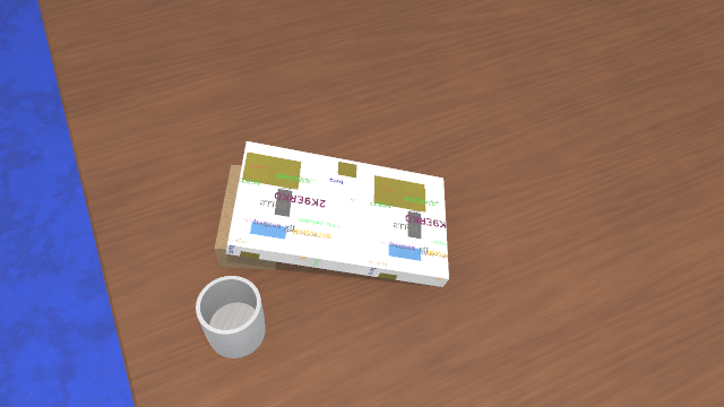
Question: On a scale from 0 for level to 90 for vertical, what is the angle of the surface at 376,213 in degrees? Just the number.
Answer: 12

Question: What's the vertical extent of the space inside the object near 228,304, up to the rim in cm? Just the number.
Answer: 2.9

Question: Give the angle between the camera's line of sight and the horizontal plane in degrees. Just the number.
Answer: 55

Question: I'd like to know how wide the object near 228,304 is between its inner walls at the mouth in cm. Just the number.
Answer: 3.2

